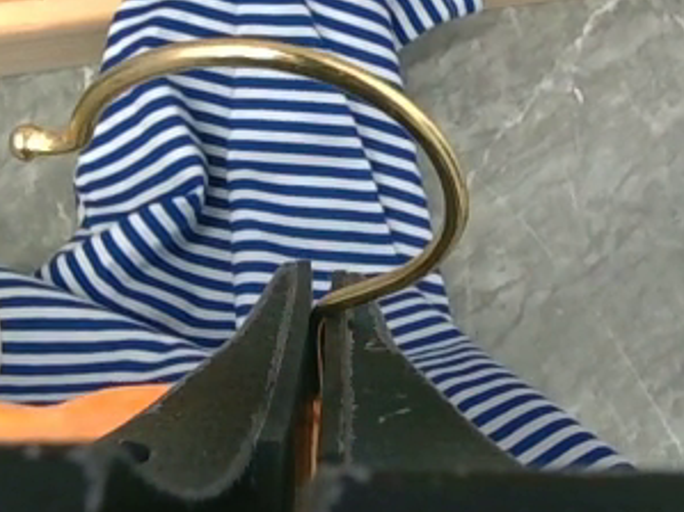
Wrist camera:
Prompt: What's the camera depth reading for the spot at pixel x=56, y=85?
1. 681 mm
2. 1051 mm
3. 285 mm
4. 441 mm
Response: 4

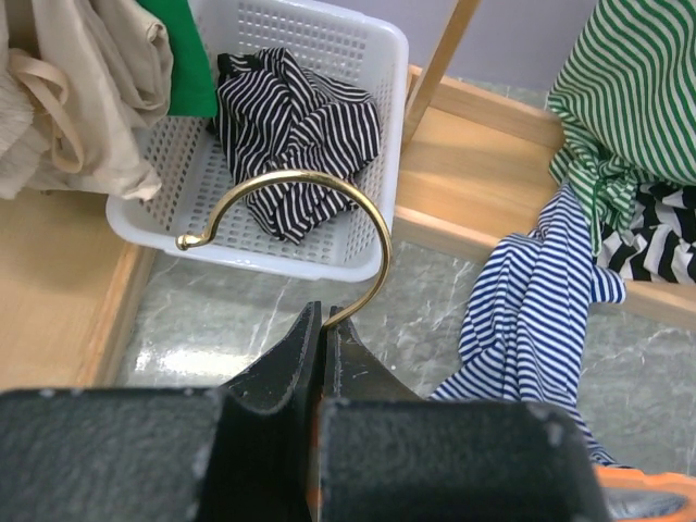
Prompt: What's the camera depth reading for the spot at pixel x=505, y=340?
1. 937 mm
2. 455 mm
Response: 2

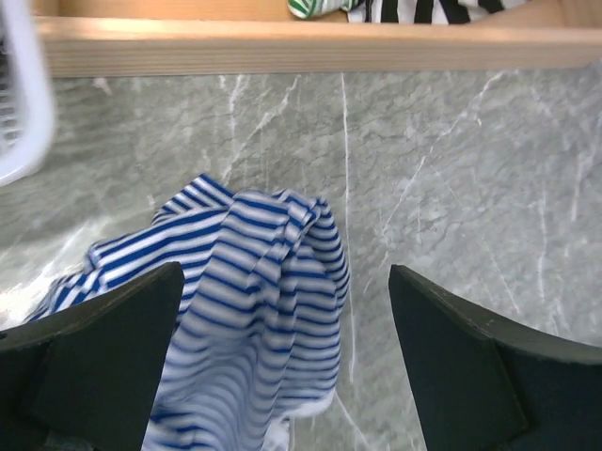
Prompt: What's the camera depth reading for the spot at pixel x=137, y=253?
1. 114 mm
2. 386 mm
3. 210 mm
Response: 3

